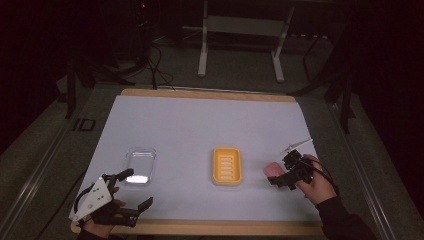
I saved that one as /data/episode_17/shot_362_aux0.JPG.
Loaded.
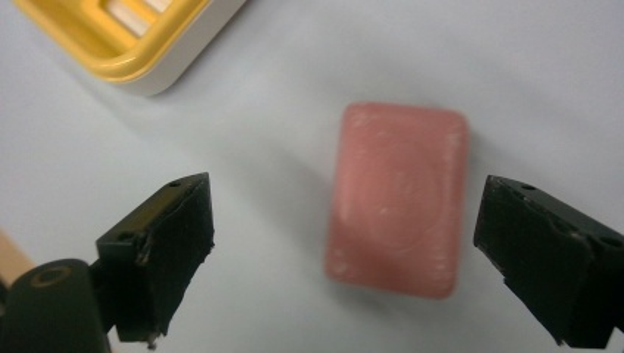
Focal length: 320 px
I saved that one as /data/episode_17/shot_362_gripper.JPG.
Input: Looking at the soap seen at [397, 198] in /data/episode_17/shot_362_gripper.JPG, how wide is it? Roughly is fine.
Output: 5cm
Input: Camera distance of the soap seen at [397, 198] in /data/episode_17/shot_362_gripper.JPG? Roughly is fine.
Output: 13cm
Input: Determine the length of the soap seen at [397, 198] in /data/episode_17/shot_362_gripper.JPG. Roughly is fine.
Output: 7cm
